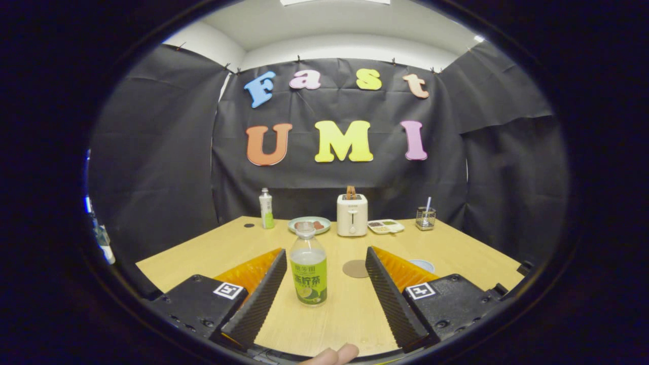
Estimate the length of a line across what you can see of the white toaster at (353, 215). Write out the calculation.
Actual span ≈ 11.9 cm
Edges: (337, 215), (367, 215)
Span in pixels = 367 - 337 = 30 px
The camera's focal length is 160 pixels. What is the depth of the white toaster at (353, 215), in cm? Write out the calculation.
Depth = focal length × actual span / span in pixels = 160 × 11.9 / 30 = 63.5 cm
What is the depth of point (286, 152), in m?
0.947
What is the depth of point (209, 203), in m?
0.848
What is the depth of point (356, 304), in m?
0.234
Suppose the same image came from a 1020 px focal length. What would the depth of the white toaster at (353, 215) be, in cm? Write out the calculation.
Depth = focal length × actual span / span in pixels = 1020 × 11.9 / 30 = 404.6 cm
